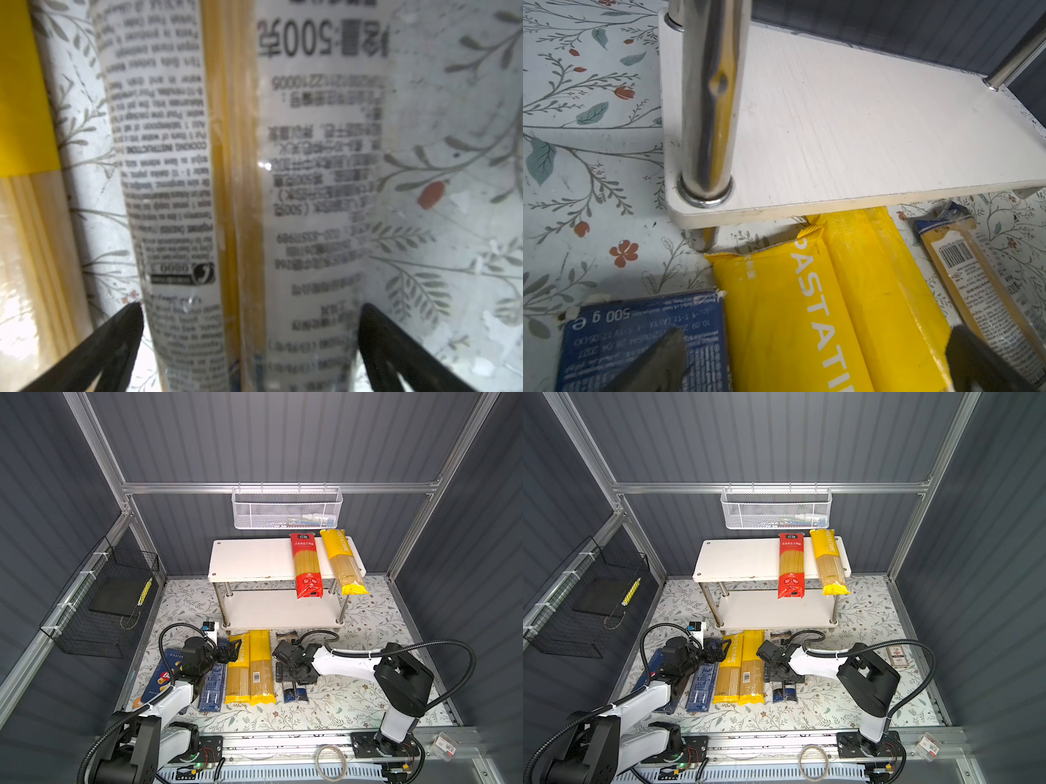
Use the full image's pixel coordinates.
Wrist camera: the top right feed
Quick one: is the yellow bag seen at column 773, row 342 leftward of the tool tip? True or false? true
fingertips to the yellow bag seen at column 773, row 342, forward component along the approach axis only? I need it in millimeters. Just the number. 40
